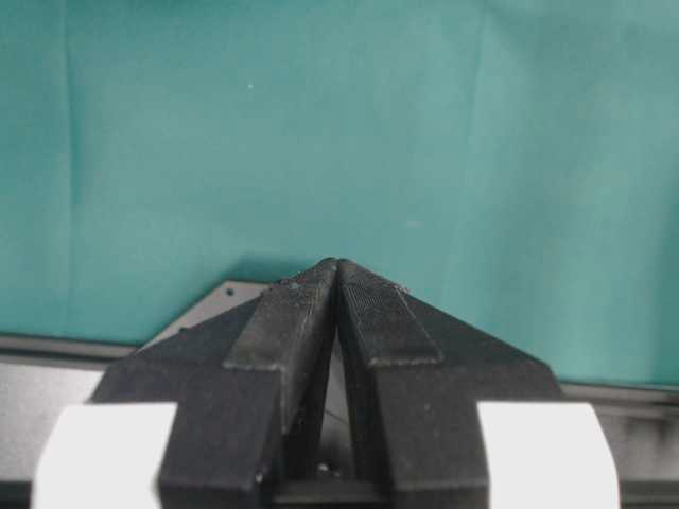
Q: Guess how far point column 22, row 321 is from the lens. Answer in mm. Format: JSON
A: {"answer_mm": 432}
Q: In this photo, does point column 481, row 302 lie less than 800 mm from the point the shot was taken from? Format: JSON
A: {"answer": true}
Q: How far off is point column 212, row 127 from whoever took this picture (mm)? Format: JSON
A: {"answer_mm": 406}
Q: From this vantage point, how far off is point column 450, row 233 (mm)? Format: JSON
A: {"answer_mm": 428}
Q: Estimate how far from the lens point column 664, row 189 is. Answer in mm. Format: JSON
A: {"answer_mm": 426}
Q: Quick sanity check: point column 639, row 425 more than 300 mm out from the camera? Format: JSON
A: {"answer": true}
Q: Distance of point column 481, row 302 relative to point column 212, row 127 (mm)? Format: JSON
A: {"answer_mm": 204}
